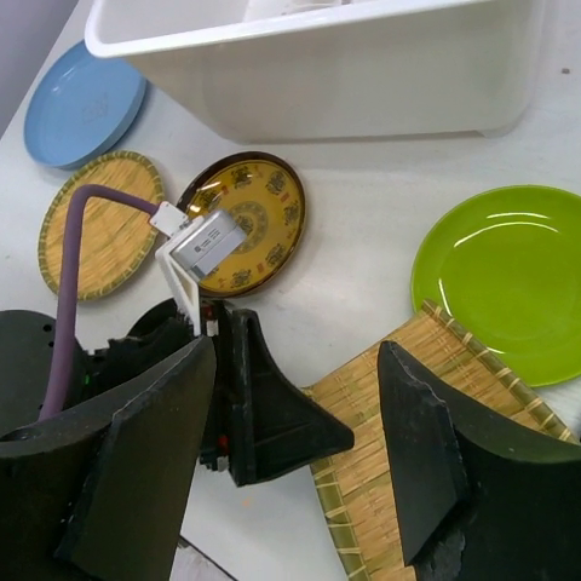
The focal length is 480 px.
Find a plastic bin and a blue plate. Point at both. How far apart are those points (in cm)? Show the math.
Plastic bin: at (264, 69), depth ≈ 34.2 cm
Blue plate: at (87, 99), depth ≈ 61.9 cm
Offset across the image ≈ 28.0 cm
Depth offset = 61.9 - 34.2 = 27.7 cm
Straight-line distance = sqrt(offset across the image^2 + depth offset^2) = sqrt(28.0^2 + 27.7^2) = 39.4 cm
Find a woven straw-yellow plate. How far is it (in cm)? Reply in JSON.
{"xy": [119, 236], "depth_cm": 51.7}
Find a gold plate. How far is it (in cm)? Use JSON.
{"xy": [251, 184], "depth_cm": 47.3}
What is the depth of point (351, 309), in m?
0.396
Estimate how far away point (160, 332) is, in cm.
29.0
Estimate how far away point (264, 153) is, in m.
0.461
